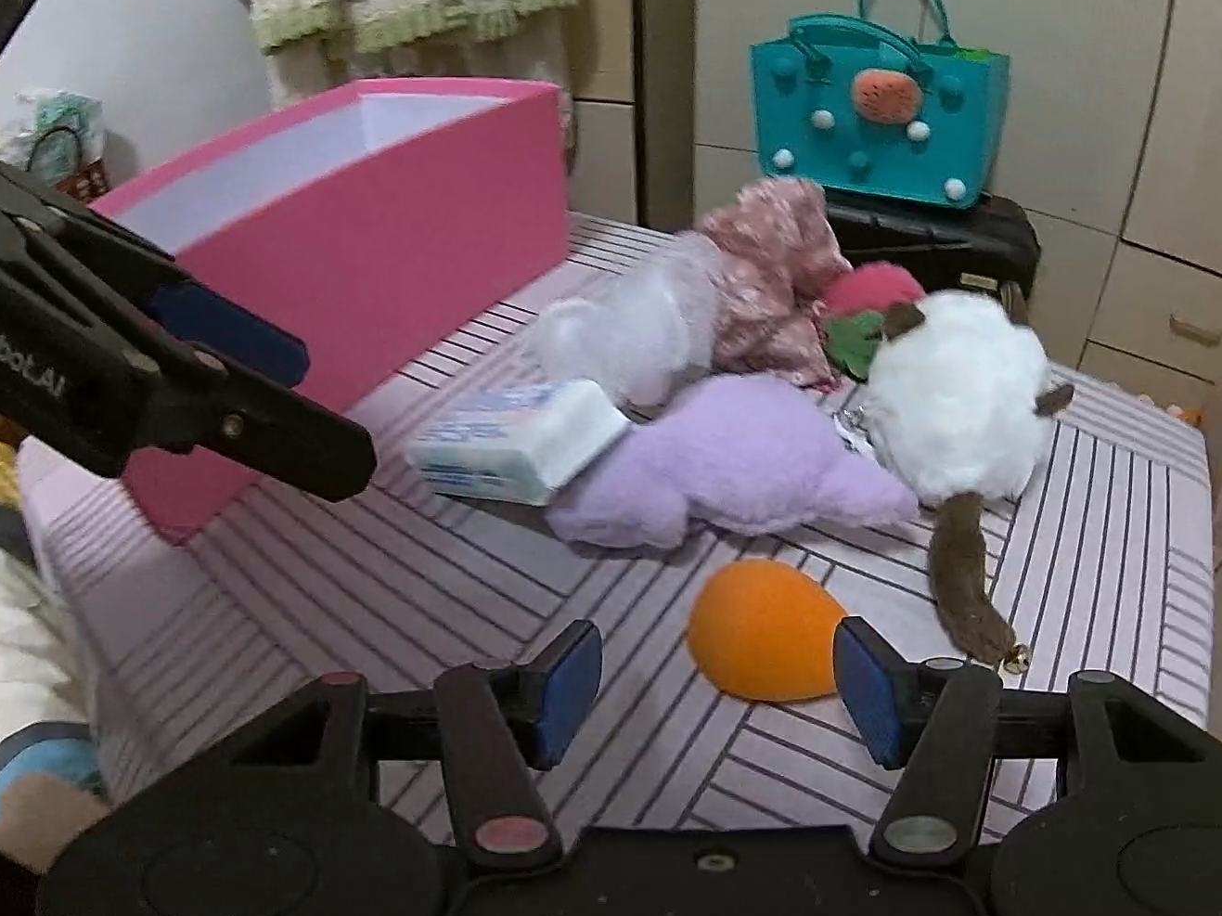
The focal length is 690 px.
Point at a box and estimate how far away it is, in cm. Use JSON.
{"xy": [371, 215], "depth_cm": 25.3}
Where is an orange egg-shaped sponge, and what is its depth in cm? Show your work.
Pixel: (763, 625)
Edge pixels: (754, 700), (775, 561)
Size in the image = √((775 − 754)² + (700 − 561)²) = 141 px
Actual size ≈ 3.9 cm
Depth = focal length × actual size / size in the image = 690 × 3.9 / 141 = 19.1 cm
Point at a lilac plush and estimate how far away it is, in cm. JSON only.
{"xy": [742, 454], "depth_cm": 21.8}
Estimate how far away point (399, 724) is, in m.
0.09
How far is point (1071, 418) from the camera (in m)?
0.30
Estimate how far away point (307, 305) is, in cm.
24.3
